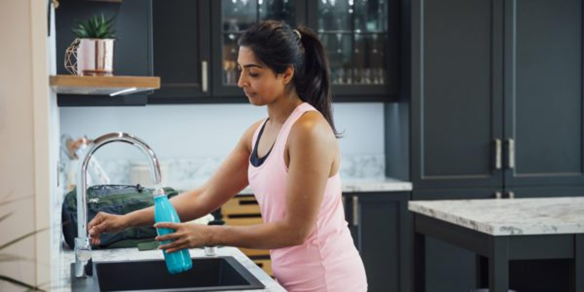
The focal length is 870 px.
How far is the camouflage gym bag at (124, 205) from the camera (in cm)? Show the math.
Edges: (64, 197), (177, 194)
Real span: about 34.1 cm
Span in the image = sqrt((177 - 64)^2 + (197 - 194)^2) = 113 px
Depth = focal length * real span / span in the image = 870 * 34.1 / 113 = 262.5 cm
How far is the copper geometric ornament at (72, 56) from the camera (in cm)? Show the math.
Edges: (76, 38), (74, 75)
Real span: about 10.4 cm
Span in the image = sqrt((76 - 74)^2 + (75 - 38)^2) = 37 px
Depth = focal length * real span / span in the image = 870 * 10.4 / 37 = 244.5 cm
